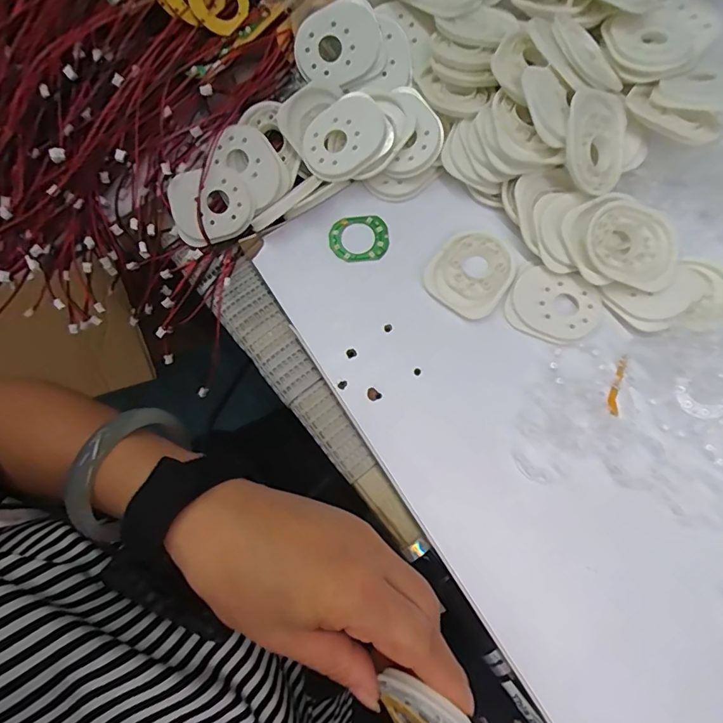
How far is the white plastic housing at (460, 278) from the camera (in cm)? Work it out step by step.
Opposite edges: (496, 237), (446, 307)
Actual size ≈ 5.4 cm
Size in the image = √((496 − 446)² + (307 − 237)²) = 86 px
Focal length ≈ 480 px
Depth = focal length × actual size ÷ size in the image = 480 × 5.4 ÷ 86 = 30.1 cm
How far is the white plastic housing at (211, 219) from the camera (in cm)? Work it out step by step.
Opposite edges: (171, 215), (250, 195)
Actual size ≈ 5.5 cm
Size in the image = √((250 − 171)² + (215 − 195)²) = 81 px
Depth = focal length × actual size ÷ size in the image = 480 × 5.5 ÷ 81 = 32.6 cm
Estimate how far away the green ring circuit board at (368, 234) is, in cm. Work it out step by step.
Opposite edges: (328, 238), (389, 238)
Actual size ≈ 4.0 cm
Size in the image = 389 − 328 = 61 px
Depth = focal length × actual size ÷ size in the image = 480 × 4.0 ÷ 61 = 31.5 cm
